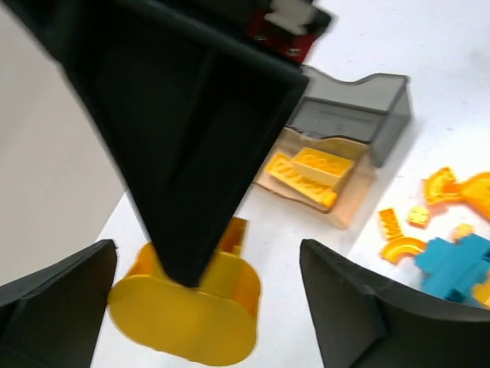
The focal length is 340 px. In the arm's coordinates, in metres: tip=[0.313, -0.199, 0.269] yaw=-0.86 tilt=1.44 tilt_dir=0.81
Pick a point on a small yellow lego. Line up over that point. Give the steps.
Small yellow lego: at (418, 216)
Spot straight below the gripper: (360, 328)
Gap right in the image ≈ 0.078 m
Gap up in the image ≈ 0.098 m
Image right, in the arm's axes = (cos(yaw), sin(yaw)) = (cos(-0.86), sin(-0.86)) = (0.652, -0.758)
Image up, in the arm's axes = (-sin(yaw), cos(yaw)) = (0.758, 0.652)
Move = gap right × image right + gap up × image up = 0.078 × (0.652, -0.758) + 0.098 × (0.758, 0.652) = (0.125, 0.005) m
New position = tip + move = (0.313, -0.199) + (0.125, 0.005) = (0.438, -0.194) m
Distance to move = √(0.125² + 0.005²) = 0.125 m
Lined up before moving (within 0.02 m)? 0.125 ≥ 0.02, so no
